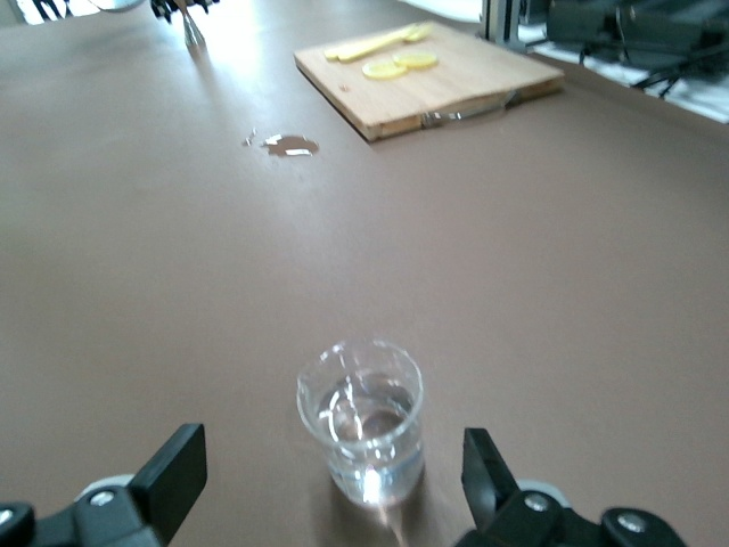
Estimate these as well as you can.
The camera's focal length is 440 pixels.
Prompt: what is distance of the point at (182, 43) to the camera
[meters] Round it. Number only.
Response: 0.91

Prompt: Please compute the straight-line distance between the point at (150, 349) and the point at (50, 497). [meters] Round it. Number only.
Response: 0.09

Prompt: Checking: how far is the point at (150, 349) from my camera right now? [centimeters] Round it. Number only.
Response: 28

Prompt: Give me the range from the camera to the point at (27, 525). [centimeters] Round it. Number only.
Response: 10

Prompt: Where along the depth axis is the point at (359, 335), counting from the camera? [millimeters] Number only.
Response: 265

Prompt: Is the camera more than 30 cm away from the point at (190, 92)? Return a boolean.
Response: True

